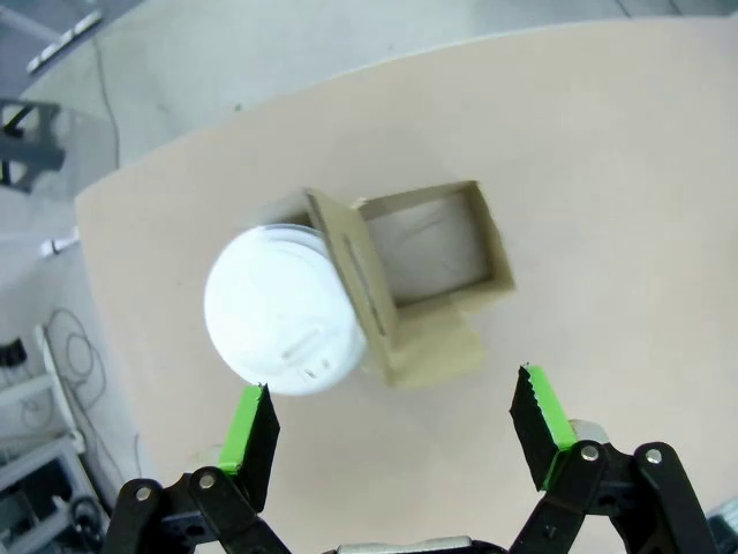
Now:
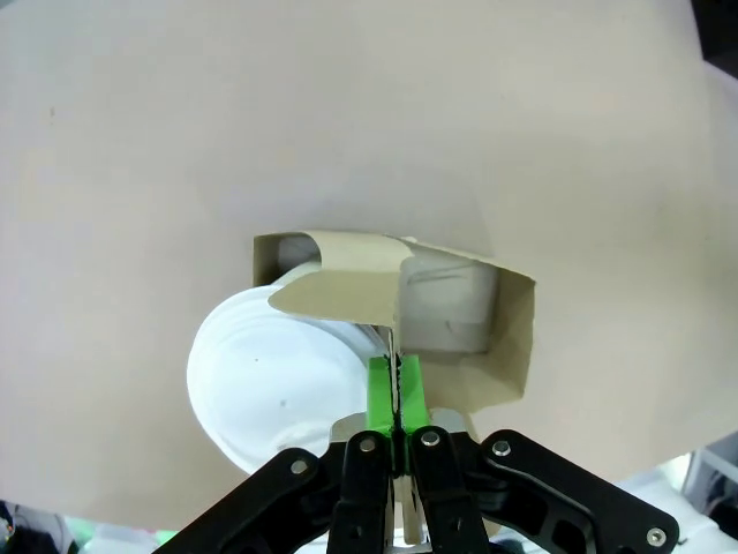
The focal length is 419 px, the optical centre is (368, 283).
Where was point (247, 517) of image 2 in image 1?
on the gripper
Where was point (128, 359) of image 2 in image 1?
[495, 471]
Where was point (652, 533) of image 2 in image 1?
on the gripper
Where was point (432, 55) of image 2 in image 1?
[692, 168]
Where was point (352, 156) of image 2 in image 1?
[660, 268]
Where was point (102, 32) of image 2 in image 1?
[393, 168]
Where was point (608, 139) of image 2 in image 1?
out of view
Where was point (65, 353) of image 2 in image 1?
[422, 484]
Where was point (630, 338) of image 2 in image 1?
out of view
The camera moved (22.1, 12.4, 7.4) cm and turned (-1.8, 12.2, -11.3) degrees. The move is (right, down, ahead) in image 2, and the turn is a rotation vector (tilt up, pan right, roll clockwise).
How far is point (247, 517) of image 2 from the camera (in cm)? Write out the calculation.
Match in image 1: it moves with the camera, so can't triangulate
Depth by eye: about 8.2 cm
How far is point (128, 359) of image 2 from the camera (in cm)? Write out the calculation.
Match in image 1: (495, 471)
Lens distortion: too large to triangulate
Depth by eye: about 32.8 cm
